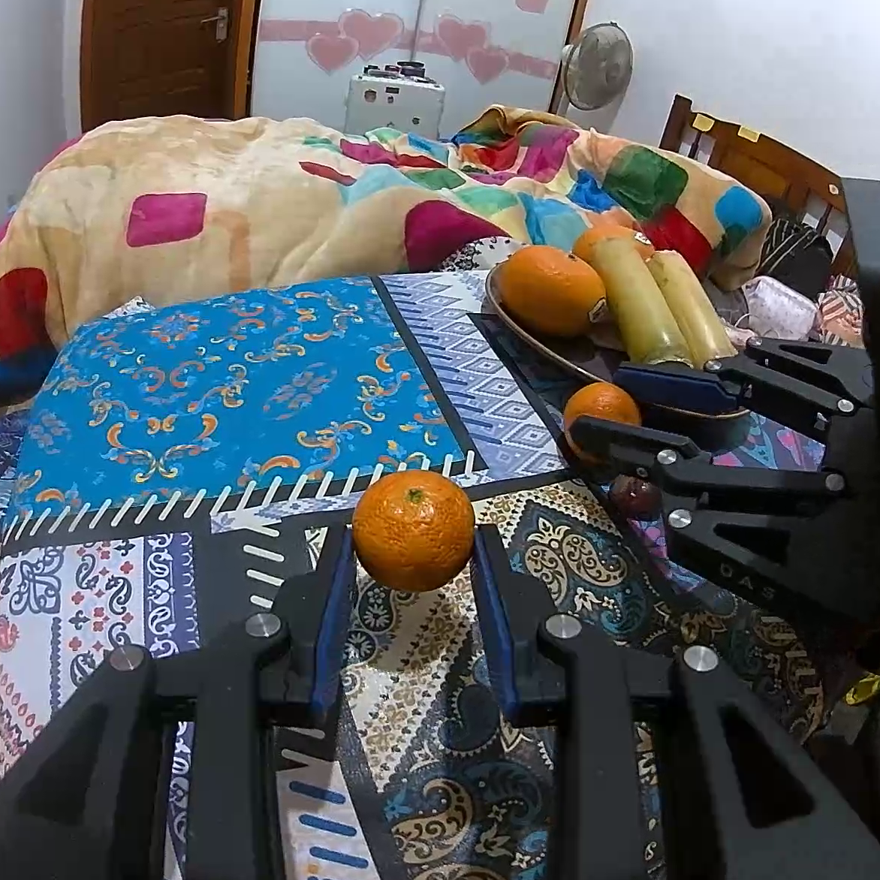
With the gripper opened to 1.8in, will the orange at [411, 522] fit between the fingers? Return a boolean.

true

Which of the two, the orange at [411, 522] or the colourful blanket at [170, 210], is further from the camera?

I'd go with the colourful blanket.

